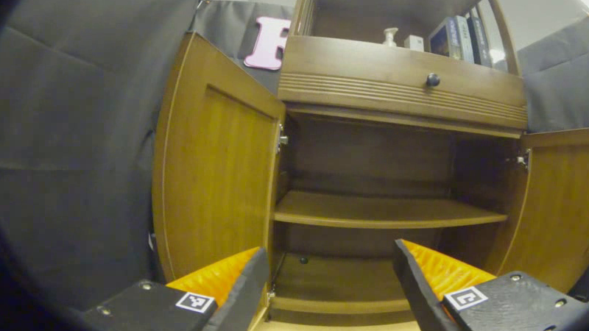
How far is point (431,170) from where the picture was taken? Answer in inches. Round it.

29 inches.

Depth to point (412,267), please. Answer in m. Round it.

0.11 metres.

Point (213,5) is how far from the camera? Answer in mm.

932 millimetres.

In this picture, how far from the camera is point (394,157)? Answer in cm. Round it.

75 centimetres.

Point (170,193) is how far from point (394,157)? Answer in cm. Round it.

73 centimetres.

